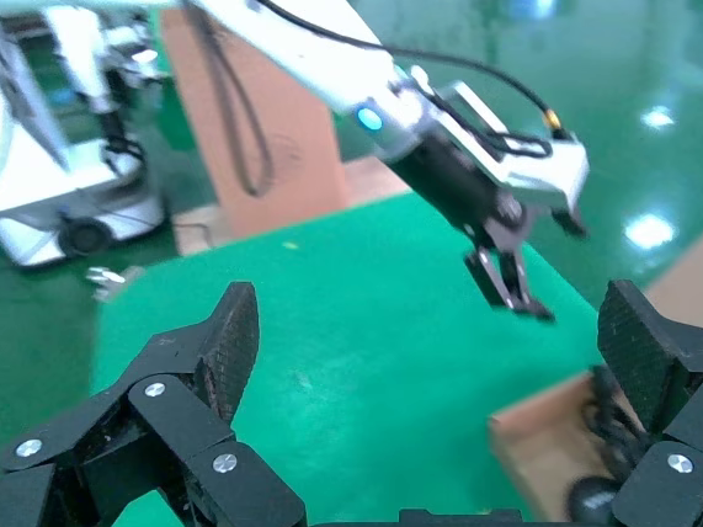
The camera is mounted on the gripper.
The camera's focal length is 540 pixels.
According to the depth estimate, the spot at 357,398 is fifty-three centimetres from the camera.
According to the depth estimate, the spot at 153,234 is one hundred ninety-nine centimetres from the camera.
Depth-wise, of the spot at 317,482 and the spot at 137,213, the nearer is the spot at 317,482.
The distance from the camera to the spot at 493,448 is forty-seven centimetres.
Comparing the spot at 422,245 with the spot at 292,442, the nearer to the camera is the spot at 292,442.
